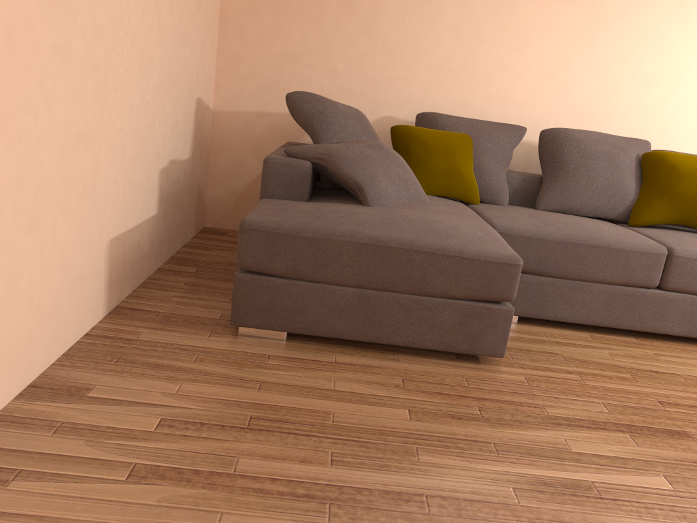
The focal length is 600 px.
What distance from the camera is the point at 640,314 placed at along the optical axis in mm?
3398

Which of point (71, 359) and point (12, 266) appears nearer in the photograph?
point (12, 266)

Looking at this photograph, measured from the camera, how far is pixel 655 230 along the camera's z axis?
378 cm

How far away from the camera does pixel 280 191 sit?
321cm

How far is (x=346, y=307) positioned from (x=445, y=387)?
1.82ft

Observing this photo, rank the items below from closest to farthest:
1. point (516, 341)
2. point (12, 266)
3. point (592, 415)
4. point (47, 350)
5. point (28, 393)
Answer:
point (12, 266)
point (28, 393)
point (47, 350)
point (592, 415)
point (516, 341)

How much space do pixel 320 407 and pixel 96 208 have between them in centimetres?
125

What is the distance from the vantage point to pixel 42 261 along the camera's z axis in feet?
6.88

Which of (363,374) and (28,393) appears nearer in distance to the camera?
(28,393)

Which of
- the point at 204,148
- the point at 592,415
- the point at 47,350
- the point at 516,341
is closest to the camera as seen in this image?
the point at 47,350

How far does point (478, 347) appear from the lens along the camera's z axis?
2.75 m

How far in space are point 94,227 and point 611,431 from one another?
2234 millimetres

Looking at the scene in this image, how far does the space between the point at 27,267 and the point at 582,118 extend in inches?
155

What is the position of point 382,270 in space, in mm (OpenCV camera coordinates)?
(151, 40, 2651)

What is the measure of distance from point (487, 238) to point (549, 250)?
633 mm

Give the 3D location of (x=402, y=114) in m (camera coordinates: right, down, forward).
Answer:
(0.41, -1.10, 4.52)

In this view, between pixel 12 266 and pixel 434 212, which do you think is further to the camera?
pixel 434 212

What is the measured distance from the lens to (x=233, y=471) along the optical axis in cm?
178

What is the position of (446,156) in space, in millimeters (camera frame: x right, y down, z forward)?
(635, -675, 3899)

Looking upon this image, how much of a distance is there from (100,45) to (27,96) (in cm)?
59

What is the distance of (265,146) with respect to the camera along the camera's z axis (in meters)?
4.57

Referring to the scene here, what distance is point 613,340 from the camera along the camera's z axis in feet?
11.0

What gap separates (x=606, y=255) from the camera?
3297 mm
